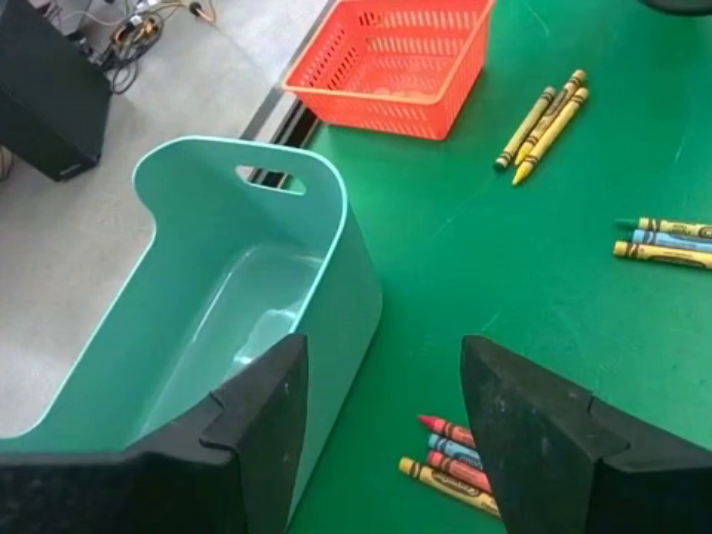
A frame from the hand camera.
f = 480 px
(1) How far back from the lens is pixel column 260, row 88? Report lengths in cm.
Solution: 202
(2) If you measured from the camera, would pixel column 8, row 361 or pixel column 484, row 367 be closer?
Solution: pixel column 484, row 367
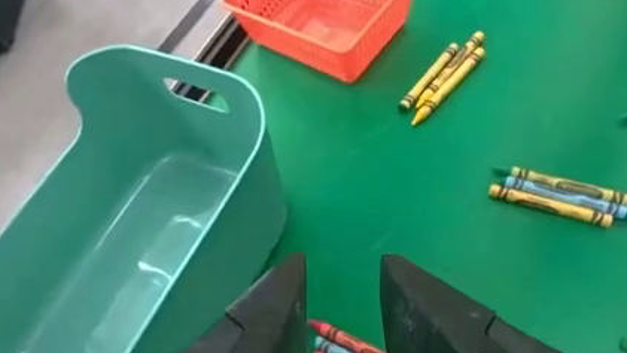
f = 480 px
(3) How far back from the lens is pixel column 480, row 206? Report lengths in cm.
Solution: 35
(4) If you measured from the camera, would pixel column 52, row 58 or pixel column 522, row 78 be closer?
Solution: pixel column 522, row 78
